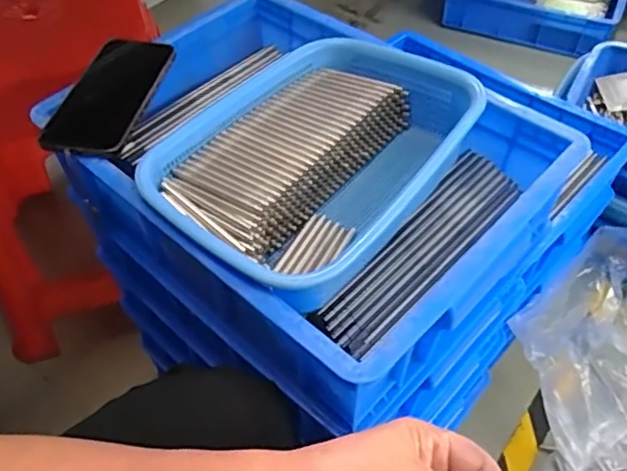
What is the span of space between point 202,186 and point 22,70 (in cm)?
30.6

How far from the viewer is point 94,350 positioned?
91.7 centimetres

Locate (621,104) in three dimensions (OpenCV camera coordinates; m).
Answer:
(0.486, -0.207, 0.956)

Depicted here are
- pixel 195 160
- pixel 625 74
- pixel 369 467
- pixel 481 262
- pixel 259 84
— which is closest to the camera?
pixel 369 467

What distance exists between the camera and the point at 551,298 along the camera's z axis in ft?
2.981

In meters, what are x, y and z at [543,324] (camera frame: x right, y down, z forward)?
(0.332, 0.128, 0.872)

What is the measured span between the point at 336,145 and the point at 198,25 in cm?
22.3

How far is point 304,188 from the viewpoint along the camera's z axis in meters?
0.518

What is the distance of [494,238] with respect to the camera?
448 millimetres

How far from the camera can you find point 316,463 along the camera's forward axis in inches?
12.22

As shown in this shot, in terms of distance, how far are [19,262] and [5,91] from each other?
30.0cm

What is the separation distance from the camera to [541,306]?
87.1cm

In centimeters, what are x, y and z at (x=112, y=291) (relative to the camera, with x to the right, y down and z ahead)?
(-30.4, 8.5, 88.9)

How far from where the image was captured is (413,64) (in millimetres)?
570

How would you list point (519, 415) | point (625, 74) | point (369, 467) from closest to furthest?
point (369, 467)
point (519, 415)
point (625, 74)

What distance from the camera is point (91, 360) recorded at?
920mm

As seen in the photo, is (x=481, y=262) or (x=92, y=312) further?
(x=92, y=312)

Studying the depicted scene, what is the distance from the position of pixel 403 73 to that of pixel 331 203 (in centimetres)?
14.8

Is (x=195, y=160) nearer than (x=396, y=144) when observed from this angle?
Yes

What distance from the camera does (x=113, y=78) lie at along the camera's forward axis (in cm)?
55.8

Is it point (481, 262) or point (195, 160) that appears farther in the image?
point (195, 160)

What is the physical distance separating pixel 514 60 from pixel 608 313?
79.1 centimetres

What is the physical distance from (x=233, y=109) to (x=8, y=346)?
0.618 meters
